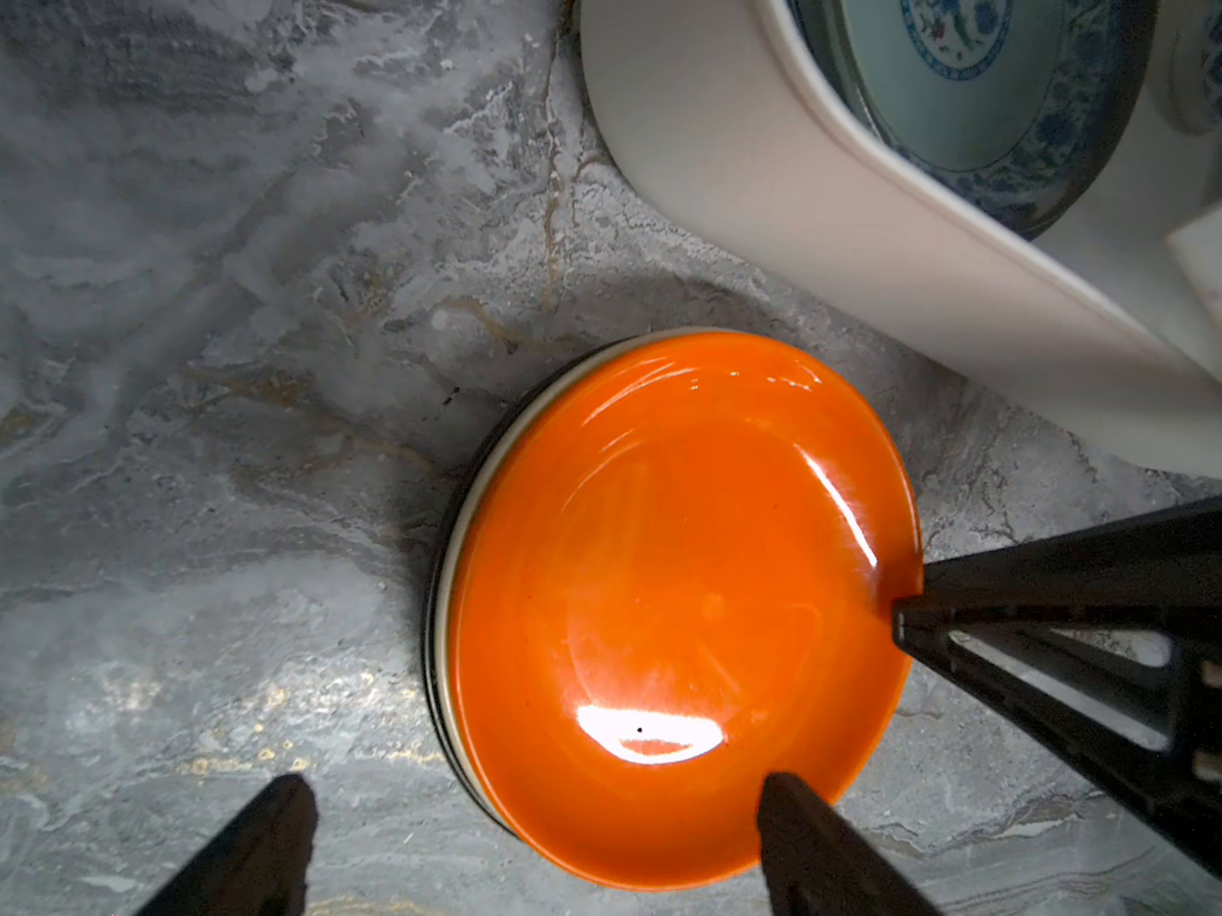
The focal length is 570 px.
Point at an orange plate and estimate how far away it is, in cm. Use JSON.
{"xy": [686, 557], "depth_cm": 16.4}
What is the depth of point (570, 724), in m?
0.16
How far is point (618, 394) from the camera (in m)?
0.14
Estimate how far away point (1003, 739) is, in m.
0.28
